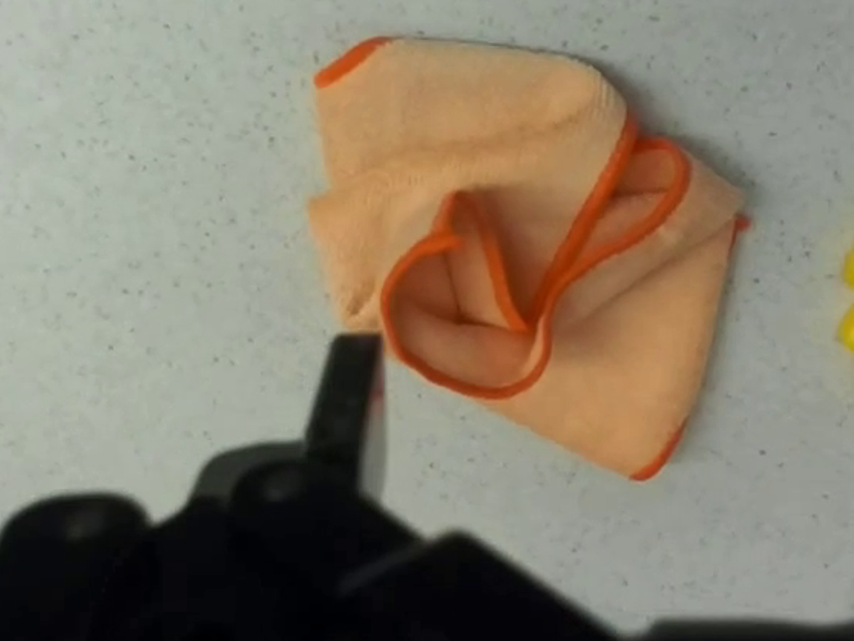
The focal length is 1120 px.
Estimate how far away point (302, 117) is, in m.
0.41
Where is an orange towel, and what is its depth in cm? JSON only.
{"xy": [522, 226], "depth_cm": 39.8}
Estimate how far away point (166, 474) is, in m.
0.49
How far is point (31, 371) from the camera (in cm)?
47.3
